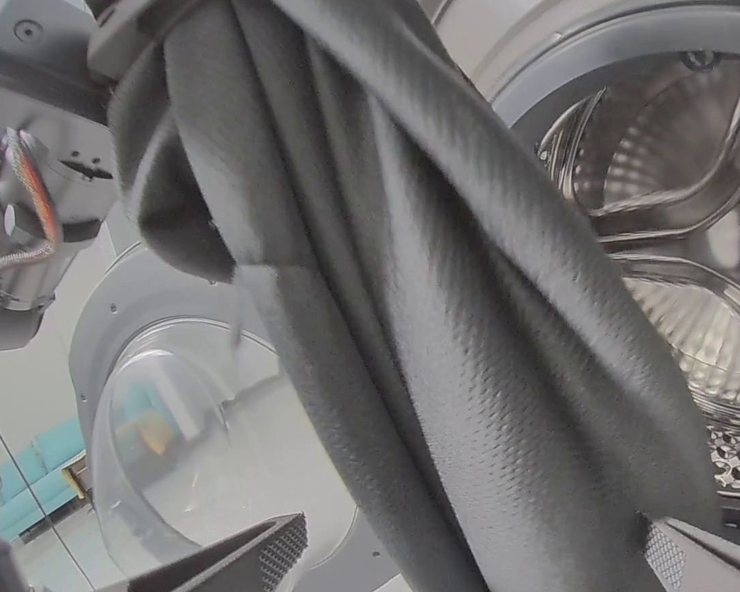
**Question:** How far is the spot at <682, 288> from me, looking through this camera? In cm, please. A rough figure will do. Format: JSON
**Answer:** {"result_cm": 32}

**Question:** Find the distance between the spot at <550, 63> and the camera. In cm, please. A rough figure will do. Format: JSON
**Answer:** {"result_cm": 12}

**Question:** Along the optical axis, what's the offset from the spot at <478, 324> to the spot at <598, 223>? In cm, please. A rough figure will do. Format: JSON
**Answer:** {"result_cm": 32}

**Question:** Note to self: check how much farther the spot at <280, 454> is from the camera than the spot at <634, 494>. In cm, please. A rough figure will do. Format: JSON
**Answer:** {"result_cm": 24}

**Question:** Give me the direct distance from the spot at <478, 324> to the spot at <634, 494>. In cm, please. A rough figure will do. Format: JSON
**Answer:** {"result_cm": 7}

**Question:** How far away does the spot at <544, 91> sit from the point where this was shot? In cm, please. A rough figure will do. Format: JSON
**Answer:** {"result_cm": 13}

